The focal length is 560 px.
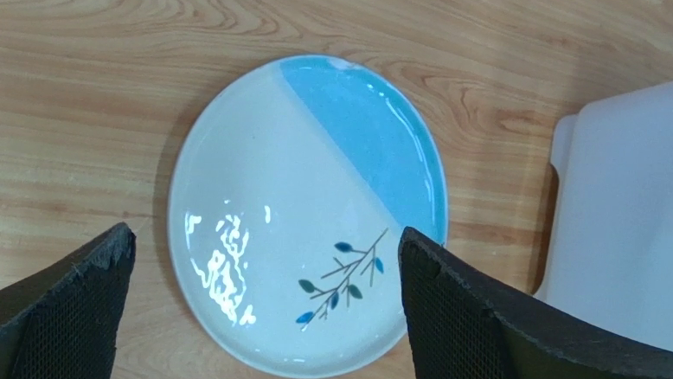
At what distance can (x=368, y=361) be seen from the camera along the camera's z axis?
0.385m

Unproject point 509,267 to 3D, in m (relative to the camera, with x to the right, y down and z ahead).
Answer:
(0.139, 0.063, 0.481)

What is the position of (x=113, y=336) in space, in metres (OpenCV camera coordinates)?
(-0.053, 0.035, 0.128)

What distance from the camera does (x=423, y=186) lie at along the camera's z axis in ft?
1.377

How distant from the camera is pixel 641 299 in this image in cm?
40.2

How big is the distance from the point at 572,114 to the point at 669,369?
1.623ft

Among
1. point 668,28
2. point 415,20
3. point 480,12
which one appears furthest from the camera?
point 668,28

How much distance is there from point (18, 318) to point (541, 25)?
1.651 ft

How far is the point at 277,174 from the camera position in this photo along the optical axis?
0.356m

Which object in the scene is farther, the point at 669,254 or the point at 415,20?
the point at 415,20

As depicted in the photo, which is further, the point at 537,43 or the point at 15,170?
the point at 537,43

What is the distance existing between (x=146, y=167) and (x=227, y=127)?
0.054m

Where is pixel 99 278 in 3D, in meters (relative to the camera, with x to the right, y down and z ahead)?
(-0.050, 0.019, 0.114)

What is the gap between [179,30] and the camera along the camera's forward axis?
328mm

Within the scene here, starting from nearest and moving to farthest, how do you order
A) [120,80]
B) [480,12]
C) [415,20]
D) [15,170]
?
[15,170], [120,80], [415,20], [480,12]

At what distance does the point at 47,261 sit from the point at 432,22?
319 mm

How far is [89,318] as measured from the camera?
108mm

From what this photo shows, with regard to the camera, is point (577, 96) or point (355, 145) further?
point (577, 96)

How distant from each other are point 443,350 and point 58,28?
0.903ft

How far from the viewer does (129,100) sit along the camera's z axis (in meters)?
0.312

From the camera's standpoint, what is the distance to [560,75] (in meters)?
0.516

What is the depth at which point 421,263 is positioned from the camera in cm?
13.0

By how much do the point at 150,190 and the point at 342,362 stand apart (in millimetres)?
171
